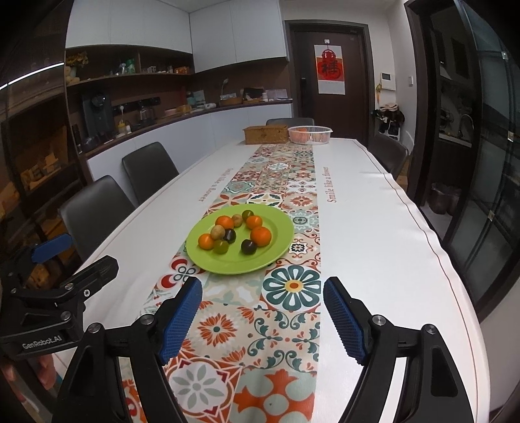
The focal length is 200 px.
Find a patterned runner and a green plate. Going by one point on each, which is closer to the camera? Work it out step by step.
Patterned runner: at (246, 363), depth ≈ 20.7 cm
Green plate: at (233, 262), depth ≈ 34.7 cm
Comparison: 20.7 < 34.7
Answer: patterned runner
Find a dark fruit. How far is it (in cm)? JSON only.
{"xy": [248, 247], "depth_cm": 35.6}
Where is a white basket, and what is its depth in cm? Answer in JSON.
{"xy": [298, 134], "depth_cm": 101.8}
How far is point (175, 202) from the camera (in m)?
0.602
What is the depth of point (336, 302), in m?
0.095
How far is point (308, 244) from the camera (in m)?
0.380
